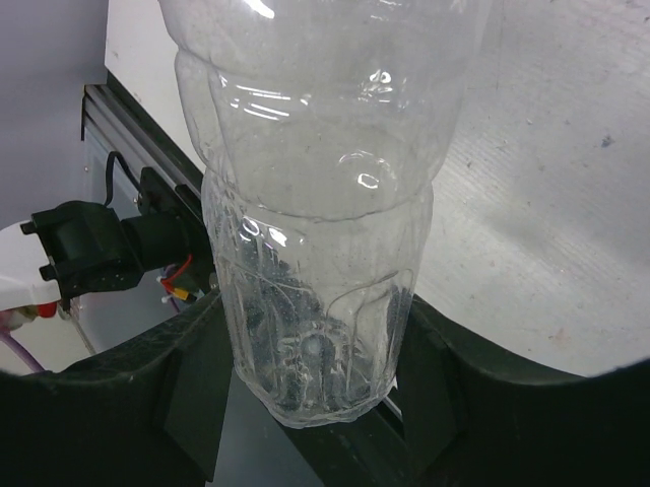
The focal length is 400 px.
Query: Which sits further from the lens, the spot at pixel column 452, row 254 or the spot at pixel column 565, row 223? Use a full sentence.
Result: Of the spot at pixel column 565, row 223 and the spot at pixel column 452, row 254, the one sitting further away is the spot at pixel column 452, row 254.
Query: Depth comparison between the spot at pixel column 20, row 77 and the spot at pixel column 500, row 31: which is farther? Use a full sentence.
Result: Of the spot at pixel column 20, row 77 and the spot at pixel column 500, row 31, the more remote from the camera is the spot at pixel column 20, row 77.
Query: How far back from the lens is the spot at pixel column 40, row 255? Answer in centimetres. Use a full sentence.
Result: From the look of it, the spot at pixel column 40, row 255 is 34.8 centimetres from the camera.
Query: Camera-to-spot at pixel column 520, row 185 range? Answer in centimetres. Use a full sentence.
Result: From the look of it, the spot at pixel column 520, row 185 is 22.0 centimetres from the camera.
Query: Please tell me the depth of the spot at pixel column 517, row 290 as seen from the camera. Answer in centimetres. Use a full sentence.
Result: Along the camera's viewing axis, the spot at pixel column 517, row 290 is 23.4 centimetres out.
